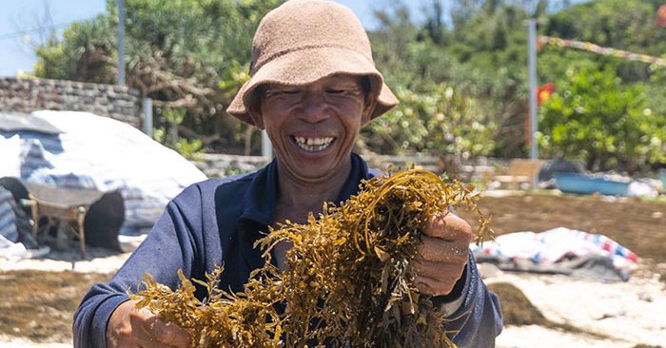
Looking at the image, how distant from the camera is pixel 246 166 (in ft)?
41.5

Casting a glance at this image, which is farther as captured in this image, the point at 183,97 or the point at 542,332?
the point at 183,97

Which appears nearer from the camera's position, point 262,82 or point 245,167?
point 262,82

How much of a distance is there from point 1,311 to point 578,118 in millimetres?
18734

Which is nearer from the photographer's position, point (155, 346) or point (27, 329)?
point (155, 346)

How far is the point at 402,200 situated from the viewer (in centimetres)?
129

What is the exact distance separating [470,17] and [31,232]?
45194mm

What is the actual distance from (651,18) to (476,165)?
26.8 m

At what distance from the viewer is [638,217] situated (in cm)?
1272

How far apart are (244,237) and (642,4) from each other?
49.6 metres

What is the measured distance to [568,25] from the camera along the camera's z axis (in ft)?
147

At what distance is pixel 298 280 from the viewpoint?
136 centimetres

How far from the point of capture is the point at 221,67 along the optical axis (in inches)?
679

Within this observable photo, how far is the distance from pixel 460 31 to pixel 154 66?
30387 millimetres

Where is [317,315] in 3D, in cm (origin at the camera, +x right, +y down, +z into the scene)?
(-3, 24, 134)

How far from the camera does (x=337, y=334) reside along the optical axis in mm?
1358

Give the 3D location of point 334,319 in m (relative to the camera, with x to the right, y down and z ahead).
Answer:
(0.00, 0.24, 1.34)

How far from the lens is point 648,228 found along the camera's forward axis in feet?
37.0

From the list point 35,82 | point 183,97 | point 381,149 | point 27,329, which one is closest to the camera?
point 27,329

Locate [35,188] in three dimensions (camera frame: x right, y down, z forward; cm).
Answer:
(-262, 13, 709)

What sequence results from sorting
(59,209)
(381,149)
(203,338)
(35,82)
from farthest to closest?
(381,149), (35,82), (59,209), (203,338)

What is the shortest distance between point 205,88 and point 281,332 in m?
16.2

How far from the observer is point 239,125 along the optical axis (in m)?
17.4
